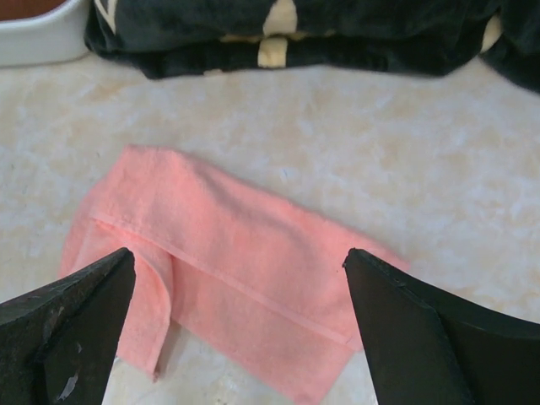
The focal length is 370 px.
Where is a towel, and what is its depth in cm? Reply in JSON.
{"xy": [240, 255], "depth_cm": 34.2}
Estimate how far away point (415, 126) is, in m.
0.37
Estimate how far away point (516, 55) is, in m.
0.36
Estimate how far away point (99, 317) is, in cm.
11.2
